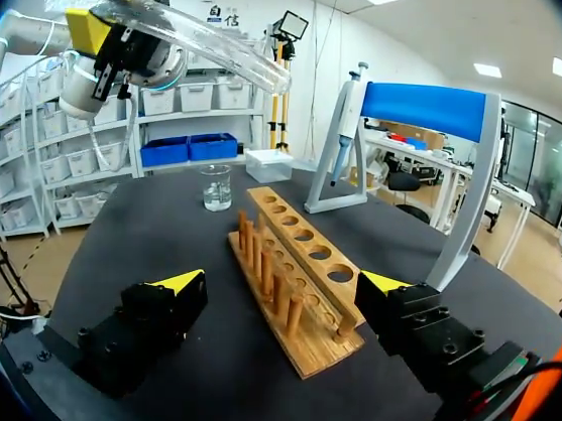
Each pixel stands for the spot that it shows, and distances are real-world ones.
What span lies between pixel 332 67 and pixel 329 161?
2705 mm

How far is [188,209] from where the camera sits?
424mm

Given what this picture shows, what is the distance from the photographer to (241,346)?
0.575 feet

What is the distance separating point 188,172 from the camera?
2.153 ft

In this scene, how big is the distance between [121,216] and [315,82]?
2.668 meters

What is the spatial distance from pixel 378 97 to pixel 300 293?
31.5 cm

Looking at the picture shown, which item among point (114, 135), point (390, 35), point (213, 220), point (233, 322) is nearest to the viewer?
point (233, 322)

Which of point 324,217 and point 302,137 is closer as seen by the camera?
point 324,217

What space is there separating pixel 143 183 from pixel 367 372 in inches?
27.18

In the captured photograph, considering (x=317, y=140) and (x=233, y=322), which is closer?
(x=233, y=322)

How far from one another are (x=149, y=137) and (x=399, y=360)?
8.083ft

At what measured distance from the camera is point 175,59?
20.7cm

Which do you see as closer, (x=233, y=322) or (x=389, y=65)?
(x=233, y=322)

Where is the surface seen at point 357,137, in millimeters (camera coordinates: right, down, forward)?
(161, -152, 407)

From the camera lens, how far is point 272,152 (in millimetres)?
636

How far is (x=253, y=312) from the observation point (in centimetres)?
21.7

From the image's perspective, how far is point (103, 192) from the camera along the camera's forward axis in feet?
4.865

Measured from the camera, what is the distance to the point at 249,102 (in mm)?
1978

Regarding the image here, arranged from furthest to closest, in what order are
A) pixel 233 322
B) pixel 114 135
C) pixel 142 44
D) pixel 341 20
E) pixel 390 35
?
pixel 390 35
pixel 341 20
pixel 114 135
pixel 233 322
pixel 142 44

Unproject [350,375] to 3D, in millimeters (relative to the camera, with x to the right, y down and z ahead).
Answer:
(63, 153, 144)

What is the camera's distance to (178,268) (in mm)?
269

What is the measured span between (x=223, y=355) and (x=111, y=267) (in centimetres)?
22.4

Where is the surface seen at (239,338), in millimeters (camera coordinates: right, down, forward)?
(-42, 130, 184)
